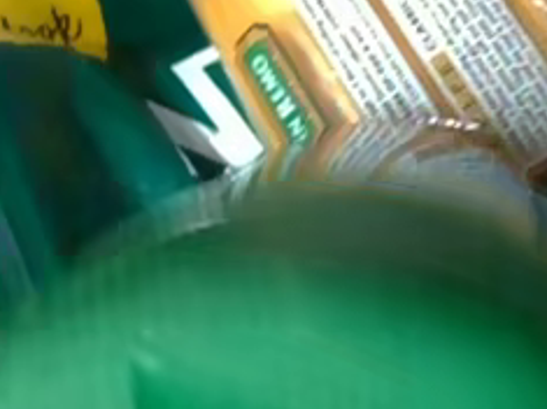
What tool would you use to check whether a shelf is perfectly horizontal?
A spirit level
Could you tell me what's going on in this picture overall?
It's a close, blurry view of what looks like packaged goods. A golden packet with printed text and a green label sits beside a dark green surface with a bold white shape and a yellow patch. A smooth, rounded bright green object fills the lower part of the view.
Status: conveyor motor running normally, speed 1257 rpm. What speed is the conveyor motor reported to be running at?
The conveyor motor is reported to be running at 1257 rpm.
Give me the range from the camera to the tan packet seen at (420, 12). [centimeters]
About 14.5 cm.
How long would a straight line from the tan packet seen at (420, 12) to the point at (422, 63) be (centimeters)?
About 1.0 cm.
How far from the camera would you say the point at (70, 133) is (centimeters)?
About 17.3 cm.
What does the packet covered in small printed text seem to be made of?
Shiny plastic film
How far does the camera sit from the point at (273, 17) (centimeters)?
About 15.6 cm.
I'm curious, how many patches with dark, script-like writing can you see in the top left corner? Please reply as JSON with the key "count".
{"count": 1}
